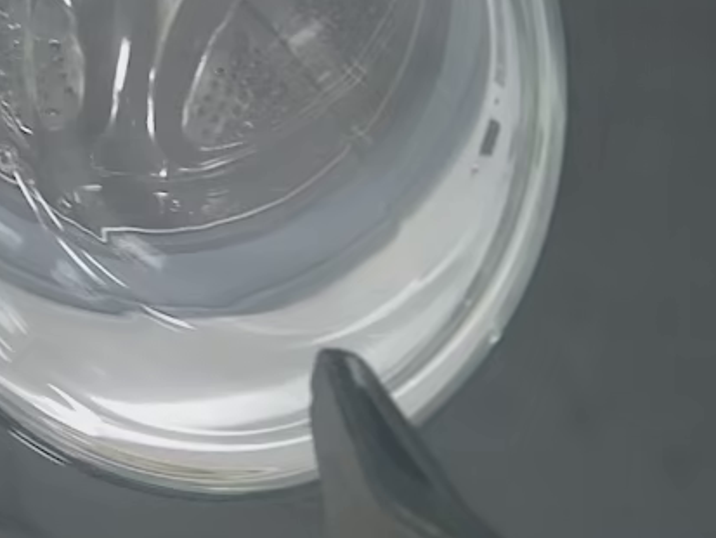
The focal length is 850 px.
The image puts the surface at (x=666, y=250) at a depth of 9.6 inches.
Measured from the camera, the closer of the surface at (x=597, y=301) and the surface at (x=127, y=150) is the surface at (x=597, y=301).
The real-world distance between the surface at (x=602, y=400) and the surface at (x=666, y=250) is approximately 1.9 inches.
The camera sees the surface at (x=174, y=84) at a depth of 17.2 inches.
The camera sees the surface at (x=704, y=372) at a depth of 9.6 inches.
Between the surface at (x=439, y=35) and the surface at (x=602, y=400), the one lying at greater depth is the surface at (x=439, y=35).
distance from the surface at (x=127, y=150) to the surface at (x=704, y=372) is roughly 12.4 inches
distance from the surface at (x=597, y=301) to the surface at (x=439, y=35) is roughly 8.0 inches
